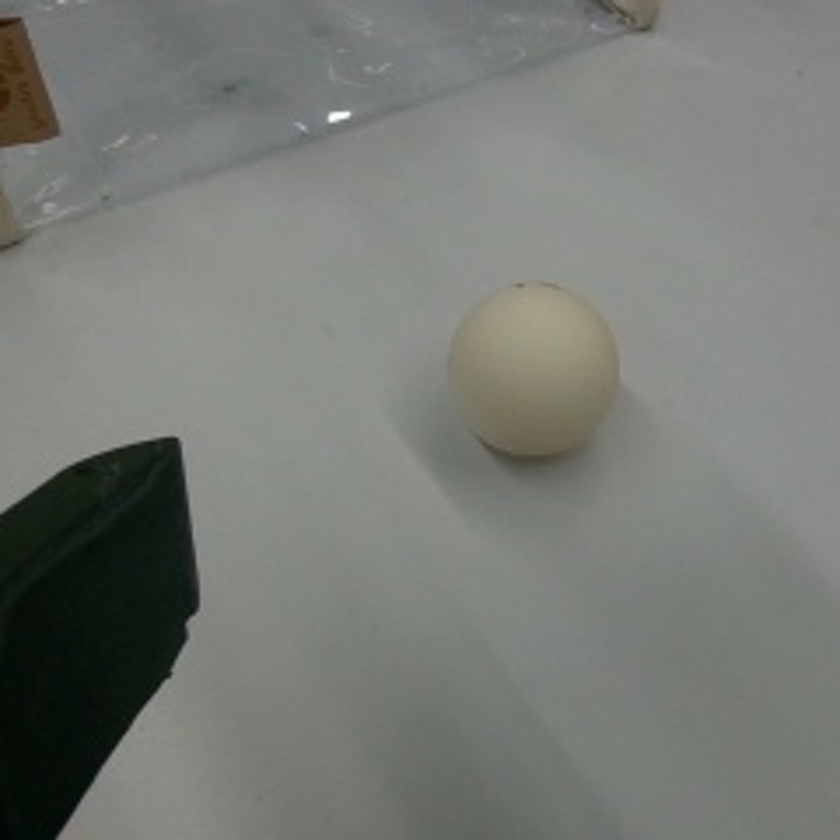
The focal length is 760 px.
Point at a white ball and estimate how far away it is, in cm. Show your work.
Location: (537, 358)
Edge pixels: (449, 369), (617, 369)
Apparent size = 617 - 449 = 168 px
Physical size ≈ 3.8 cm
Depth = focal length · physical size / apparent size = 760 · 3.8 / 168 = 17.2 cm
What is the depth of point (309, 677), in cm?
15.3
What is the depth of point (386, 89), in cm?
26.5
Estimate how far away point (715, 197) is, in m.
0.246
